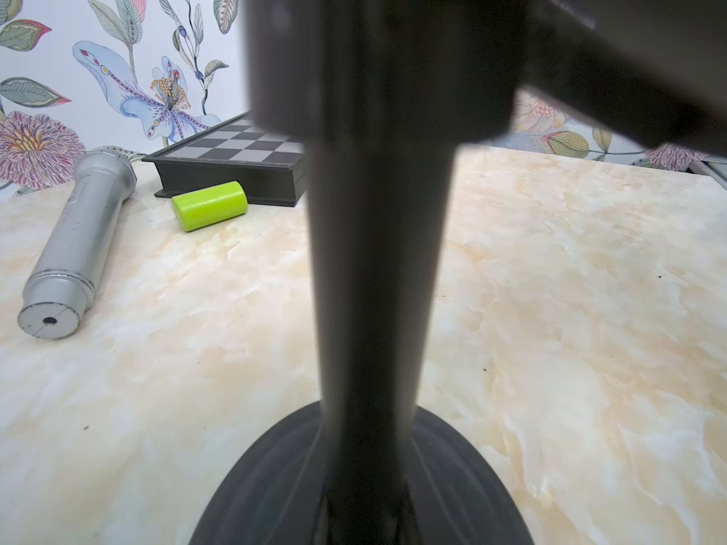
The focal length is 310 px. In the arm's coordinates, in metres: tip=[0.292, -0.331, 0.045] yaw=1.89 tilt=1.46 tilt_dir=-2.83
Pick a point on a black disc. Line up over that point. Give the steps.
Black disc: at (240, 517)
Where the gripper would land: (364, 502)
Error right in the picture ≈ -0.040 m
Error up in the picture ≈ -0.011 m
Picture right, in the arm's axes = (cos(yaw), sin(yaw)) = (cos(1.89), sin(1.89)) = (-0.314, 0.949)
Picture up, in the arm's axes = (-sin(yaw), cos(yaw)) = (-0.949, -0.314)
Move = error right × picture right + error up × picture up = -0.040 × (-0.314, 0.949) + (-0.011) × (-0.949, -0.314) = (0.023, -0.035) m
Goal = tip + move = (0.292, -0.331) + (0.023, -0.035) = (0.315, -0.366) m
Distance to move = √(0.023² + (-0.035)²) = 0.042 m
Already lined up (within 0.02 m)? 0.042 ≥ 0.02, so no
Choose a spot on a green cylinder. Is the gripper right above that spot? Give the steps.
Green cylinder: at (204, 207)
Where the gripper would land: (364, 502)
Error right in the picture ≈ -0.142 m
Error up in the picture ≈ 0.202 m
Picture right, in the arm's axes = (cos(yaw), sin(yaw)) = (cos(1.89), sin(1.89)) = (-0.314, 0.949)
Picture up, in the arm's axes = (-sin(yaw), cos(yaw)) = (-0.949, -0.314)
Move = error right × picture right + error up × picture up = -0.142 × (-0.314, 0.949) + 0.202 × (-0.949, -0.314) = (-0.147, -0.198) m
Goal = tip + move = (0.292, -0.331) + (-0.147, -0.198) = (0.145, -0.529) m
Distance to move = √((-0.147)² + (-0.198)²) = 0.247 m
Lined up (within 0.02 m)? 0.247 ≥ 0.02, so no
